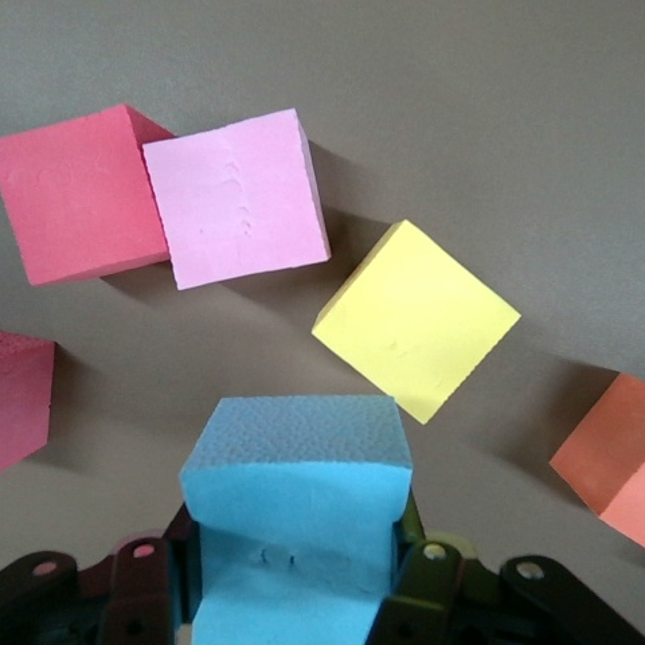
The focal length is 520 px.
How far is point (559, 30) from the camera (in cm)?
24.8
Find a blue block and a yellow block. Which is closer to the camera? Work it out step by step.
Blue block: pixel (296, 483), depth ≈ 12.6 cm
Yellow block: pixel (413, 321), depth ≈ 21.1 cm
Depths: 12.6 < 21.1
Closer: blue block
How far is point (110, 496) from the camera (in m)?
0.294
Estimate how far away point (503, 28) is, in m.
0.249
